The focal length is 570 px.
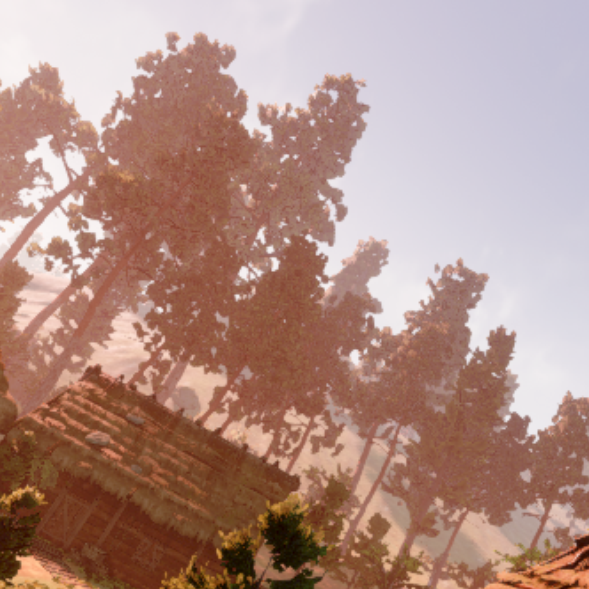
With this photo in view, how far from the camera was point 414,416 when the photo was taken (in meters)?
65.4

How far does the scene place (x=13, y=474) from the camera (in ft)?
85.3

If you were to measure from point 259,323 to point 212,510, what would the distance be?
29766 millimetres

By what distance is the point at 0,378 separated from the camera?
2719cm

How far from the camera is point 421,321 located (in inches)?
3072

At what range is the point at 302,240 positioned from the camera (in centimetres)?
5988

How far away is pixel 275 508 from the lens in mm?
8596

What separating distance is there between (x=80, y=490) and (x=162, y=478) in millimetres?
3491

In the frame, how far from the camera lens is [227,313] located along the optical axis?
58636mm

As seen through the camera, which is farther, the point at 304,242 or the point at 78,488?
the point at 304,242

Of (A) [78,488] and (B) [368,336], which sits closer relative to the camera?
(A) [78,488]

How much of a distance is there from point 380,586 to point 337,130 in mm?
62757

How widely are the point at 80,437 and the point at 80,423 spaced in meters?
0.97

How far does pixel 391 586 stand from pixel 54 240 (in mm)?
38671

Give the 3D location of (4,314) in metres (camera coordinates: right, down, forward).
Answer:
(-25.76, 2.38, 55.14)

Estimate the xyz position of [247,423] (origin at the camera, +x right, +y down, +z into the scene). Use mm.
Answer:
(-4832, 14150, 60928)

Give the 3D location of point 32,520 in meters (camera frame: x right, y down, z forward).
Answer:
(-6.65, 5.90, 14.79)

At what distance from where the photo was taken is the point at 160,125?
7557 cm

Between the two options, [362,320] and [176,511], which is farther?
[362,320]

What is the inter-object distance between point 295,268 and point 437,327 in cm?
2083

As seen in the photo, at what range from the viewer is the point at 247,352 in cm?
5711

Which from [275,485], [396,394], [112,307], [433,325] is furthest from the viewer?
[112,307]

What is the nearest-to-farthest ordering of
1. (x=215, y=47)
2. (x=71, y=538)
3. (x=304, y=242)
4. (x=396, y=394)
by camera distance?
(x=71, y=538)
(x=304, y=242)
(x=396, y=394)
(x=215, y=47)
